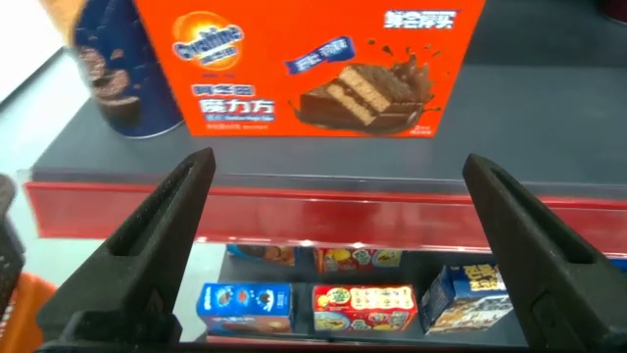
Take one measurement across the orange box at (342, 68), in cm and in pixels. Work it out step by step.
Actual size ~ 17.7 cm
Endpoints: (164, 68), (458, 68)
Size in pixels = 458 - 164 = 294 px
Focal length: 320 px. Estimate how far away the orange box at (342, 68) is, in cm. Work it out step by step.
Distance = focal length * actual size / size in pixels = 320 * 17.7 / 294 = 19.3 cm
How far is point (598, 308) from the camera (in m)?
0.066
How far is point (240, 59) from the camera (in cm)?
19.0
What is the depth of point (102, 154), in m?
0.226
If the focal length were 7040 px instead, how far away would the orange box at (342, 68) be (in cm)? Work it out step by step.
Distance = focal length * actual size / size in pixels = 7040 * 17.7 / 294 = 423.8 cm
